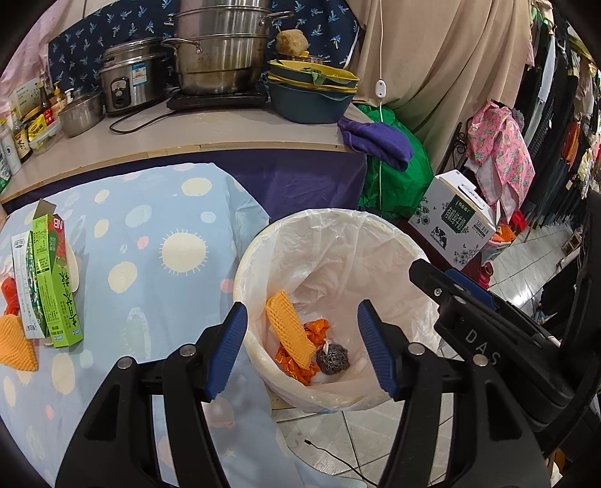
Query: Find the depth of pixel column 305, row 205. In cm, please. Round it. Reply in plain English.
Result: Maybe 71 cm.
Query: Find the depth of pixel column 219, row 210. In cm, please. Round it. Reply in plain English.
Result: Maybe 33 cm.
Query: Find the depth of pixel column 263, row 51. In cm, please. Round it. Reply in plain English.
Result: Maybe 48 cm.
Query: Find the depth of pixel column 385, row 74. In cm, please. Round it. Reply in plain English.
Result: Maybe 67 cm.
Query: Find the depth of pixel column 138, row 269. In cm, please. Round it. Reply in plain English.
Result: Maybe 24 cm.
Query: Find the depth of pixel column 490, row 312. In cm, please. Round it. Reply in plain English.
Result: Maybe 8 cm.
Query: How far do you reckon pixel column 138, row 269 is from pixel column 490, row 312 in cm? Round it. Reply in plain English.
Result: Best guess: 34 cm.
